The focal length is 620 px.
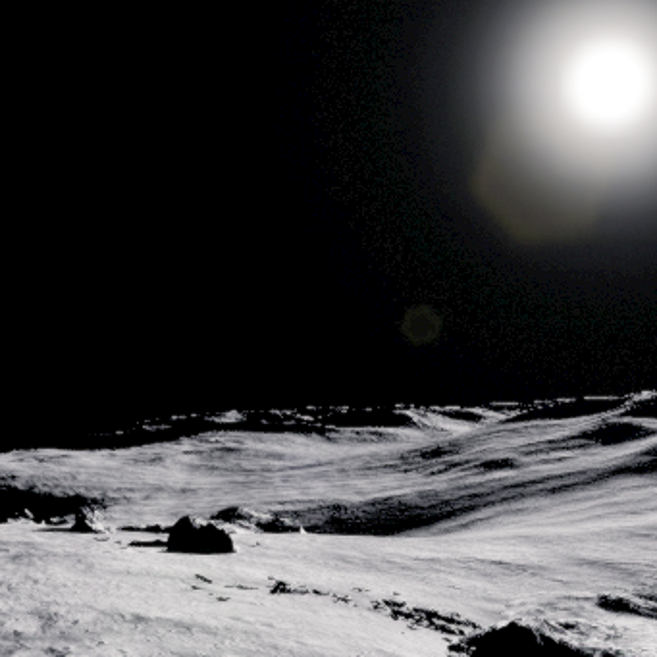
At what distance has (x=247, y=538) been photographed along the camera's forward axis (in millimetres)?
64536

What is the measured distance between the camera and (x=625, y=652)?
22444 millimetres

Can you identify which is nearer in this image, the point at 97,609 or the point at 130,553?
the point at 97,609

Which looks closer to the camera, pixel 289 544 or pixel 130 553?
pixel 130 553

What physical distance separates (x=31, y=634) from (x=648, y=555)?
5449 cm

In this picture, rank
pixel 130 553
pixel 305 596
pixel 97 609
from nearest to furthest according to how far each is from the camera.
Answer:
pixel 97 609 < pixel 305 596 < pixel 130 553

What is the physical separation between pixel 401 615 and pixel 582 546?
39.3m

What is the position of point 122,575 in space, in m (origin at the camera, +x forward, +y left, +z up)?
(33.04, 11.13, -13.87)

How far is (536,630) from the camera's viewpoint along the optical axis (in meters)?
21.9

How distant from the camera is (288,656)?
61.6ft

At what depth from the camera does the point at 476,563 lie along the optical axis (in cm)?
5183

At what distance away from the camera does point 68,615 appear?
23.5m

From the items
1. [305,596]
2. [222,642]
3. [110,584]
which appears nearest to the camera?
[222,642]

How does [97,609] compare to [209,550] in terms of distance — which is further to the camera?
[209,550]

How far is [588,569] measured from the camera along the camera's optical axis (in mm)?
50035

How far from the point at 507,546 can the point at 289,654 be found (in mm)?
50399

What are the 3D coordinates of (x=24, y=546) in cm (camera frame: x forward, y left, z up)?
(4282, 2098, -1572)

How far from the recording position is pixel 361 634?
23936mm

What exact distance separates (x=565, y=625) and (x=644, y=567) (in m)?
27.5

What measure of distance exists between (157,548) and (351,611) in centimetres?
2350

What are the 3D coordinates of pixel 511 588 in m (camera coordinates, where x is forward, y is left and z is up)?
(42.45, -13.46, -19.58)

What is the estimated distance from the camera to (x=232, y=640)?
809 inches

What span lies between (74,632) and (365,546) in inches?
1716
